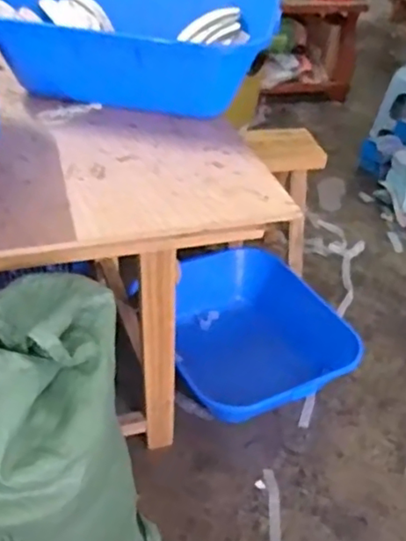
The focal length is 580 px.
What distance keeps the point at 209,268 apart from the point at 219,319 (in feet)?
0.550

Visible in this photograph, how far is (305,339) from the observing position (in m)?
1.872

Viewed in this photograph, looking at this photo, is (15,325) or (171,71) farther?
(171,71)

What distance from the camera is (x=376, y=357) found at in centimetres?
187.7

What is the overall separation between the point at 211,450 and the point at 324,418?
0.343m

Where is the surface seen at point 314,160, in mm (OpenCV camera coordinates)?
(360, -336, 1981)

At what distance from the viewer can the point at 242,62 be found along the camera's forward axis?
135.5 centimetres

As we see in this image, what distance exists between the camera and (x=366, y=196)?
107.84 inches

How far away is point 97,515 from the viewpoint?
91.6cm

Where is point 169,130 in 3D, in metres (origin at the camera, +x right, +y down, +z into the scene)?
(-0.069, -0.279, 1.306)

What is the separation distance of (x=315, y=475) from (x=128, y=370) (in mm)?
571

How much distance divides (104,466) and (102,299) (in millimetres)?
277

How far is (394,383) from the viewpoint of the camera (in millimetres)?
1772

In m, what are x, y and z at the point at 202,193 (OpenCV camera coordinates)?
(0.000, -0.130, 1.109)

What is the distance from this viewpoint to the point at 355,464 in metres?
1.484

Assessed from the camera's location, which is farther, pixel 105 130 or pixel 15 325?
pixel 105 130

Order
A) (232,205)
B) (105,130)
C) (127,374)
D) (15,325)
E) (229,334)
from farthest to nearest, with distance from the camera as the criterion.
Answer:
(229,334) > (127,374) > (105,130) > (232,205) > (15,325)

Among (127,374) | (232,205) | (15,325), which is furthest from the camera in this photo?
(127,374)

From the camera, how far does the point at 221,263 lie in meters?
1.936

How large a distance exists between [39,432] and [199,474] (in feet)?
2.164

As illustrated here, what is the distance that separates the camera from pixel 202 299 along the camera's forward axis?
1926 mm

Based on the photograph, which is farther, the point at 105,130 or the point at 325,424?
the point at 325,424

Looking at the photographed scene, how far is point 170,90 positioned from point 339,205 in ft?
4.636
